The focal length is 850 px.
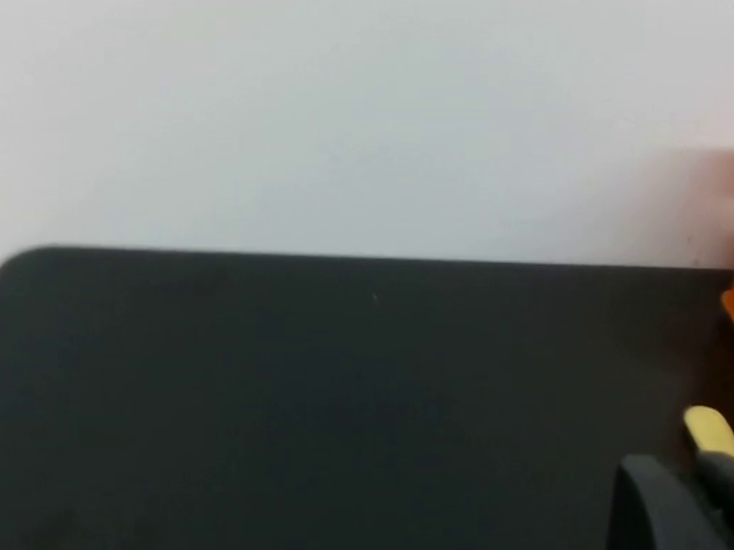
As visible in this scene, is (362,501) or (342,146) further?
(342,146)

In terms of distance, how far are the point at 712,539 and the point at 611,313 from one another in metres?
0.506

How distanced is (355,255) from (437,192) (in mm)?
76

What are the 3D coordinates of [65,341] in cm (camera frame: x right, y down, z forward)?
(-18.3, 4.1, 51.7)

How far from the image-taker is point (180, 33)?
512 millimetres

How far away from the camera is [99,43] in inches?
20.27

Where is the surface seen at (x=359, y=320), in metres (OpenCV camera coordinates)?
(-0.005, 0.029, 0.553)

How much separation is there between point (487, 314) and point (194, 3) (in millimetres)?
265

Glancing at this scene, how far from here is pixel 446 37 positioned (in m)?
0.519

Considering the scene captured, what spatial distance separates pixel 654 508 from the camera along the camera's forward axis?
0.095m

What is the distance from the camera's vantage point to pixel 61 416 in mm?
462

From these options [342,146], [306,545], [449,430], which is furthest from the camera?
[342,146]

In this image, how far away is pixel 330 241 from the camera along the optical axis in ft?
1.987

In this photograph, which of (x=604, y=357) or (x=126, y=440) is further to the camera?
(x=604, y=357)

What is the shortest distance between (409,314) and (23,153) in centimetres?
27.3

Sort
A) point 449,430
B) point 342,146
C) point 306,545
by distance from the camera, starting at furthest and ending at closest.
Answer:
point 342,146
point 449,430
point 306,545

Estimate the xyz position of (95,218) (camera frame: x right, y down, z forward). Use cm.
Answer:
(-18.7, -3.9, 58.8)

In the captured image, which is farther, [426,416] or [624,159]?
[624,159]

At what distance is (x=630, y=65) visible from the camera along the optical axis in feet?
1.753

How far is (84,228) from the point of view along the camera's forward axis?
593mm

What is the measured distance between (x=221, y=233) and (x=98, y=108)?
11.8 centimetres

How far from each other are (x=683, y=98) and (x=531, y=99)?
96 millimetres

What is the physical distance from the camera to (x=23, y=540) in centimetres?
39.1
